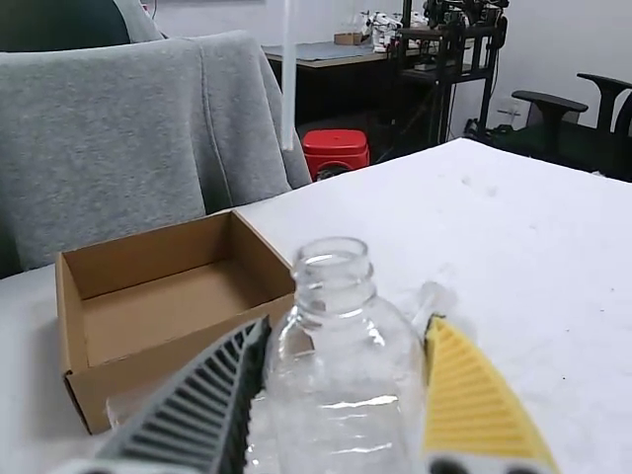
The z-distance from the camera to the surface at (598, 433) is 287 mm.
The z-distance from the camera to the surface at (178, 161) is 539 mm.
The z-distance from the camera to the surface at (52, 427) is 321 mm.
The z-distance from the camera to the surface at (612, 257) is 464 mm.
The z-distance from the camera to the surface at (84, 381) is 293 mm.
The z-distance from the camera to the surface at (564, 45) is 2334 mm.
